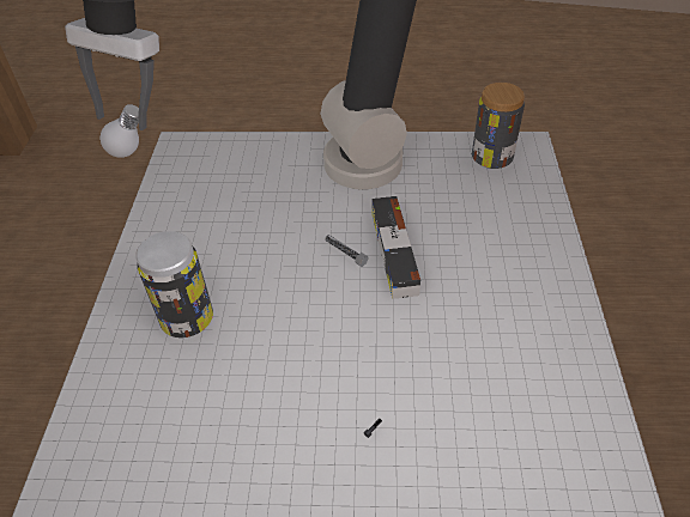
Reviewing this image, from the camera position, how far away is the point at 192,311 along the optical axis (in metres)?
0.880

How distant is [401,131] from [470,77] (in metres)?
1.891

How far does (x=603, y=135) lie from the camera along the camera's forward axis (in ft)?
8.200

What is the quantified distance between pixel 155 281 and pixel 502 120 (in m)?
0.623

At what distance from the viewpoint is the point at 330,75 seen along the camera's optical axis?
2847mm

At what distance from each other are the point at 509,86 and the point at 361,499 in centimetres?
71.7

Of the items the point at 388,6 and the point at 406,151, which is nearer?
the point at 388,6

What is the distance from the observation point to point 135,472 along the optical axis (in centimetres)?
78.4

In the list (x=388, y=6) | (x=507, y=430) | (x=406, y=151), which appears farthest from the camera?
(x=406, y=151)

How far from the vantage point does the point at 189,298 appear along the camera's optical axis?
0.861 m

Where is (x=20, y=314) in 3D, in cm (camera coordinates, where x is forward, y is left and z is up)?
(197.3, 99.3, -17.0)

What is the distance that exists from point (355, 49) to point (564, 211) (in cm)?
43.9

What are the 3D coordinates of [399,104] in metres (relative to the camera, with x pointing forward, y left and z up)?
(2.681, -0.229, 0.648)

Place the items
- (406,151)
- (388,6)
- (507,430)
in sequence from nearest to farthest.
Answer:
(507,430) < (388,6) < (406,151)

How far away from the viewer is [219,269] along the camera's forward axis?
1.006m

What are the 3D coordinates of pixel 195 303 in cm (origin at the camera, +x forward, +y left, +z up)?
(87.6, 20.4, -6.1)

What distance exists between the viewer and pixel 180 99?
274.8 centimetres

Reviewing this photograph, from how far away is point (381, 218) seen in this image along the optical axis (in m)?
1.020

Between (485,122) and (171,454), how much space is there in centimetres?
71.9

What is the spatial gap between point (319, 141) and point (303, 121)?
144.1cm

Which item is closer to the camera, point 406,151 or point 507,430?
point 507,430

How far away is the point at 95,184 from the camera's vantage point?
2.380 metres
